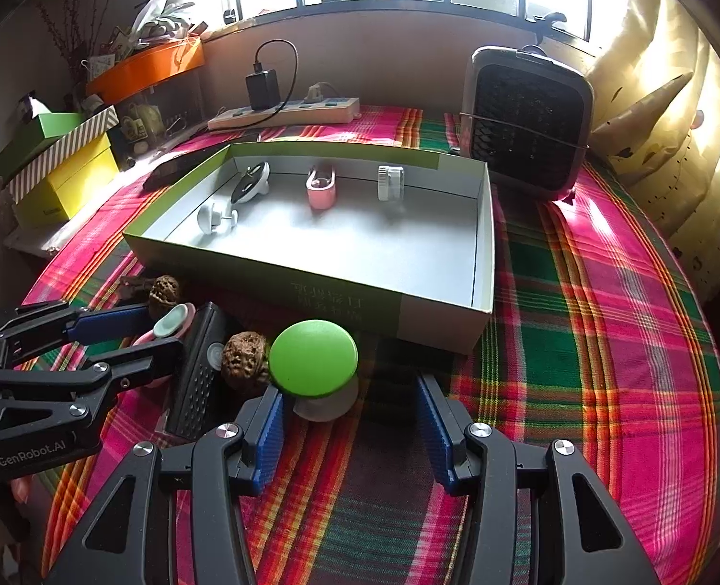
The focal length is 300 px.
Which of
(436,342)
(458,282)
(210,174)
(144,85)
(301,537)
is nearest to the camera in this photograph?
(301,537)

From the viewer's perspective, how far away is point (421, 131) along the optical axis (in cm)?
34.7

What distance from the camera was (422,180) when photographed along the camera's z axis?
224mm

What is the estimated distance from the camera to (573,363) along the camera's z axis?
12.6 cm

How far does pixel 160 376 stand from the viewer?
115 mm

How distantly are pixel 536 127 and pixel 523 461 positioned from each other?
23.7cm

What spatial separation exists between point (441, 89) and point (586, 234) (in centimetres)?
39.3

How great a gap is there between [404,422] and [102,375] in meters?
0.127

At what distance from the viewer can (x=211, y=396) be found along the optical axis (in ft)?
0.359

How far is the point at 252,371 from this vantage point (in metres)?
0.112

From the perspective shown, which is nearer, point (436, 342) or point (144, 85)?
point (436, 342)

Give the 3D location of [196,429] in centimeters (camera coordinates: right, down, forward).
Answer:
(-6.6, 5.5, 9.7)

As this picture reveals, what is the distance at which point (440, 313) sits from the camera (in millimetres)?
117

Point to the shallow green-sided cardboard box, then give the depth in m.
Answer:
(304, 293), 0.138 m

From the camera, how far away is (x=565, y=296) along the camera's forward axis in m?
0.156

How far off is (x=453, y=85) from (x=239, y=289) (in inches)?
20.15

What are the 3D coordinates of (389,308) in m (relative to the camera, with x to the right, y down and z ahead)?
(0.013, 0.007, 0.125)

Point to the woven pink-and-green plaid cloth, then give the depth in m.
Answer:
(592, 313), 0.146 m

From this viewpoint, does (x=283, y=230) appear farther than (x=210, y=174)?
No
